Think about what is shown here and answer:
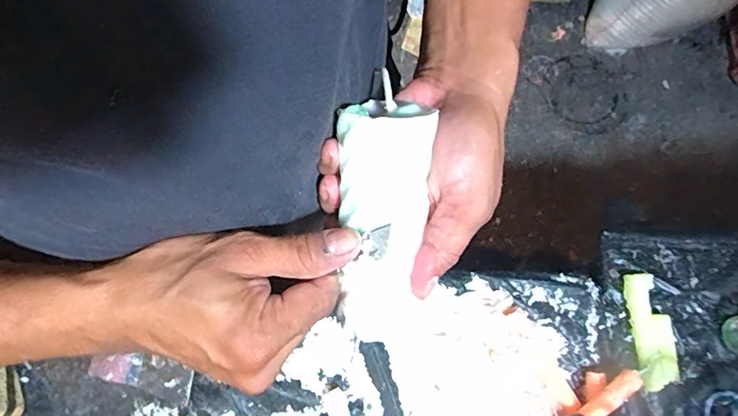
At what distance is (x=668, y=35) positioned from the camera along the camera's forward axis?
4.545 feet

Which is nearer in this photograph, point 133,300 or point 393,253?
point 133,300

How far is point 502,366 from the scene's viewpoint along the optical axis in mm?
490

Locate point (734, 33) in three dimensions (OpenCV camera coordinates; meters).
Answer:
(1.095, -0.522, 1.383)

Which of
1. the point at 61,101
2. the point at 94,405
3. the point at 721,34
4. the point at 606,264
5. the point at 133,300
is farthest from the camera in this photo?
the point at 721,34

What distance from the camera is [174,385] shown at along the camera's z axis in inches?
19.93

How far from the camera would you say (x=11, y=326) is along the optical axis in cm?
23.4

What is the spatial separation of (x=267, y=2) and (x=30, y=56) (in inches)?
3.14

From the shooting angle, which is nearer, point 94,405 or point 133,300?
point 133,300

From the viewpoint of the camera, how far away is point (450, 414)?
0.496 m

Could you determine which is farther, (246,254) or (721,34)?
(721,34)

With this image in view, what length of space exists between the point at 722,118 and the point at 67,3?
1716 mm

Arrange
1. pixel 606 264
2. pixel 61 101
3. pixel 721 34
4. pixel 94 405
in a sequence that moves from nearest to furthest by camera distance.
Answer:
pixel 61 101 → pixel 94 405 → pixel 606 264 → pixel 721 34

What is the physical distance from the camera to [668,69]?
4.591 ft

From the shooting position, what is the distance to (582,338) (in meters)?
0.528

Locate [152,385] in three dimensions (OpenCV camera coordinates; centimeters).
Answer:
(-23.7, 19.4, 50.4)

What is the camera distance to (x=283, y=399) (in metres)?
0.509

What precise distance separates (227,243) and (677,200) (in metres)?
1.468

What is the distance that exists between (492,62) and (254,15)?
0.145 metres

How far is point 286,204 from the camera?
0.261 m

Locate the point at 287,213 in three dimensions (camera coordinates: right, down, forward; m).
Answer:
(-0.047, 0.003, 0.269)

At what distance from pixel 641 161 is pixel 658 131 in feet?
0.333
